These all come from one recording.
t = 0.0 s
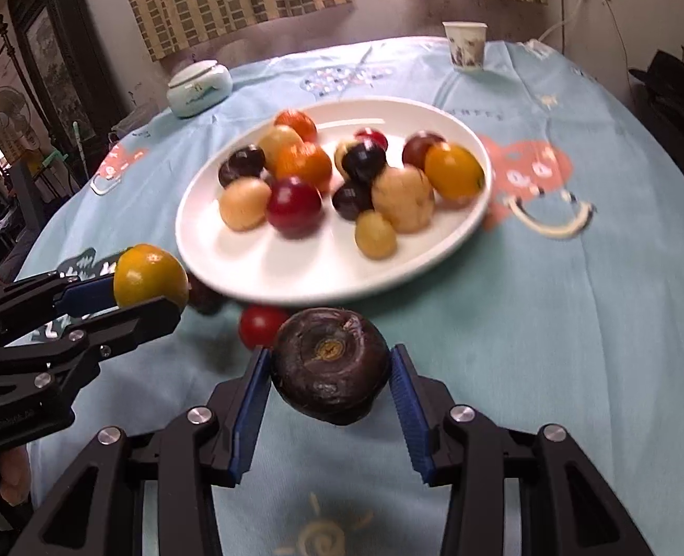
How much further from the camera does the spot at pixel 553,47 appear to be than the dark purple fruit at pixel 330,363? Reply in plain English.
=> Roughly 594 millimeters.
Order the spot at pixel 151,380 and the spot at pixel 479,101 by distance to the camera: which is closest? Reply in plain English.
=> The spot at pixel 151,380 sits closer.
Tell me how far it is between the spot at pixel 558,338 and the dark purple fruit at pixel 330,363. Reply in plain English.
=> Around 134 millimeters.
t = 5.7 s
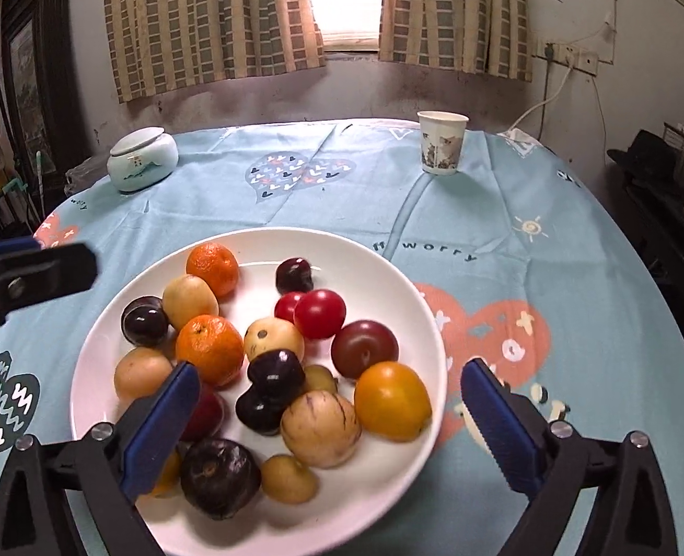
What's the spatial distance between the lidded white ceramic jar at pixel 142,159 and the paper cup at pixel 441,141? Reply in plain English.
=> I get 464 millimeters.
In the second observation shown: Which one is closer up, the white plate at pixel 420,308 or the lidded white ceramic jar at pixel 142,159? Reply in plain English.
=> The nearer one is the white plate.
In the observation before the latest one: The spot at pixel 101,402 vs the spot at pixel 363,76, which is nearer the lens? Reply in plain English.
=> The spot at pixel 101,402 is closer to the camera.
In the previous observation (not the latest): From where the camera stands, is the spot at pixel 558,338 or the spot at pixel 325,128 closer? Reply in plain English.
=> The spot at pixel 558,338, it seems.
